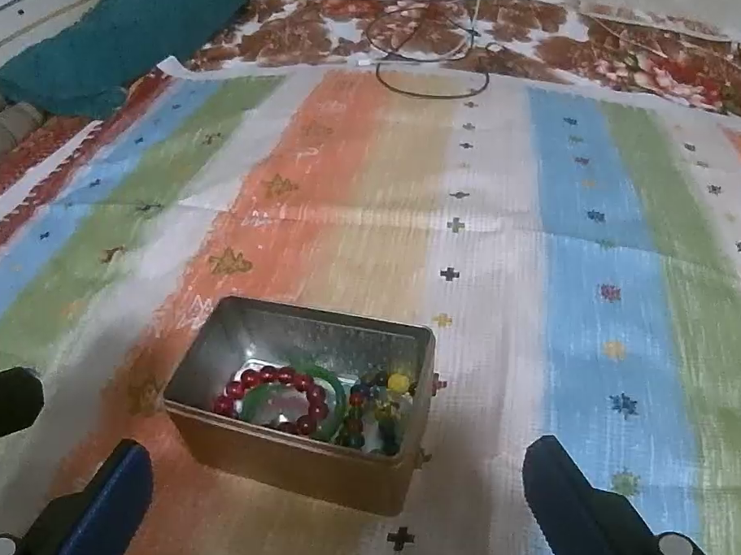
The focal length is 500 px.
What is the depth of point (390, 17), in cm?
88.9
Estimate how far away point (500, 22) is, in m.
0.836
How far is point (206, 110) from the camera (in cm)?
70.5
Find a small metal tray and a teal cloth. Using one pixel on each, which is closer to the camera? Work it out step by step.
Small metal tray: at (246, 331), depth ≈ 34.1 cm
Teal cloth: at (168, 5), depth ≈ 85.0 cm
Compare the depths: 34.1 < 85.0
Closer to the camera: small metal tray
